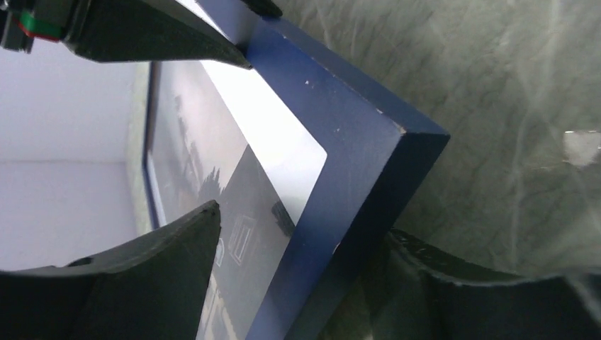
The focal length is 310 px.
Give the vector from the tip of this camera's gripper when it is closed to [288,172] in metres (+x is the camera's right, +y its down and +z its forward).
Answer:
(0.002, -0.017, -0.030)

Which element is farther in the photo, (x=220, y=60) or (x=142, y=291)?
(x=220, y=60)

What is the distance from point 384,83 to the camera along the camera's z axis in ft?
0.46

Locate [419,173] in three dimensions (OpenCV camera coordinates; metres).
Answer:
(0.032, 0.001, 0.081)

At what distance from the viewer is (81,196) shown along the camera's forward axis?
729mm

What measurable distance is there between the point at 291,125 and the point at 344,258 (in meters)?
0.05

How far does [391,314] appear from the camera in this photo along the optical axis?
0.09m

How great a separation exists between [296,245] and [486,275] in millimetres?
61

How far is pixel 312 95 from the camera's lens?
9.9 centimetres

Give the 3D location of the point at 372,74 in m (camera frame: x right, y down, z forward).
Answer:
(0.034, -0.046, 0.144)

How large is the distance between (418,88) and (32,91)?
0.78 metres

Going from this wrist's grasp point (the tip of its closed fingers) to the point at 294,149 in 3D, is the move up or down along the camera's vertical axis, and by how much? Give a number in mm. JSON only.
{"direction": "up", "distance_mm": 26}

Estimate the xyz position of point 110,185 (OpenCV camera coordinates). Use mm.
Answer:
(-486, 34, 782)

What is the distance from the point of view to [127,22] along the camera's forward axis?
95 mm

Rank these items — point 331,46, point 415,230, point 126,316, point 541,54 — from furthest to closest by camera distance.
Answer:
point 331,46
point 415,230
point 541,54
point 126,316

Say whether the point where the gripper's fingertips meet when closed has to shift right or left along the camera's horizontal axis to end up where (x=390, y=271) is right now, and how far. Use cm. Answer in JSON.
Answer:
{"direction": "right", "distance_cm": 3.3}

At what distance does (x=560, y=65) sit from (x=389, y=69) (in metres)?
0.06

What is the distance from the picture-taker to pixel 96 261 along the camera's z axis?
77 millimetres

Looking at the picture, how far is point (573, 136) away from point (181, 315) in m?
0.13

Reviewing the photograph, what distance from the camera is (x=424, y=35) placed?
123 mm

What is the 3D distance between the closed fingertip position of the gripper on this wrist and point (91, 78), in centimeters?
69.5

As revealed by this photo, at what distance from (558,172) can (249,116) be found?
0.401ft

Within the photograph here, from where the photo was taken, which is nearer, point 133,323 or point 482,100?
point 133,323

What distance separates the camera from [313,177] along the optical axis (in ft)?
0.34

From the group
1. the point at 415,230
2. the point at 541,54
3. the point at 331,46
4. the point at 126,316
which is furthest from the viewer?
the point at 331,46

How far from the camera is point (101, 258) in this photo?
0.258ft

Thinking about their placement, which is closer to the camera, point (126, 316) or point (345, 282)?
point (126, 316)
